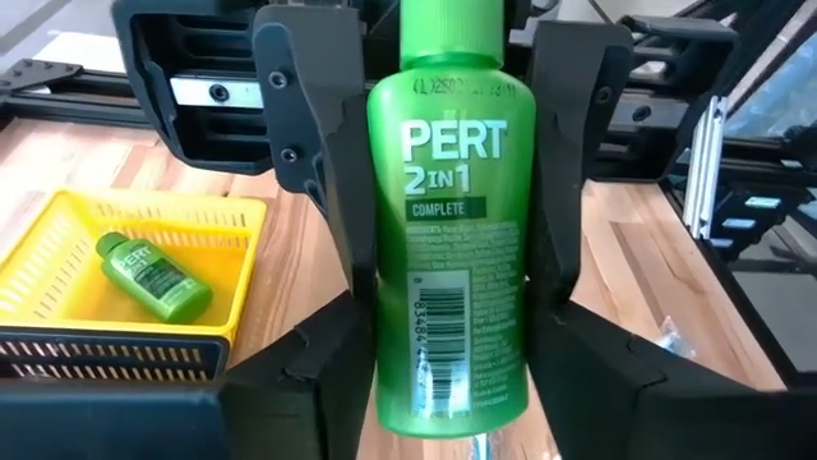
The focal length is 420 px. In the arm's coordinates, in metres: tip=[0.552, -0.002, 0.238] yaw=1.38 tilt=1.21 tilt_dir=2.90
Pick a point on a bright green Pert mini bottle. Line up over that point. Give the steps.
Bright green Pert mini bottle: at (449, 243)
Spot straight below the gripper: (449, 306)
Offset right in the picture ≈ -0.007 m
Offset up in the picture ≈ -0.011 m (as if seen from straight overhead; perspective puts the point's pixel above the landing spot)
Picture right, in the arm's axes = (cos(yaw), sin(yaw)) = (cos(1.38), sin(1.38)) = (0.190, 0.982)
Picture up, in the arm's axes = (-sin(yaw), cos(yaw)) = (-0.982, 0.190)
Move = offset right × picture right + offset up × picture up = -0.007 × (0.190, 0.982) + (-0.011) × (-0.982, 0.190) = (0.009, -0.009) m
New position = tip + move = (0.552, -0.002) + (0.009, -0.009) = (0.561, -0.011) m
Distance to move = √(0.009² + (-0.009)²) = 0.013 m
Lined up to begin with (within 0.02 m)? 0.013 < 0.02, so yes
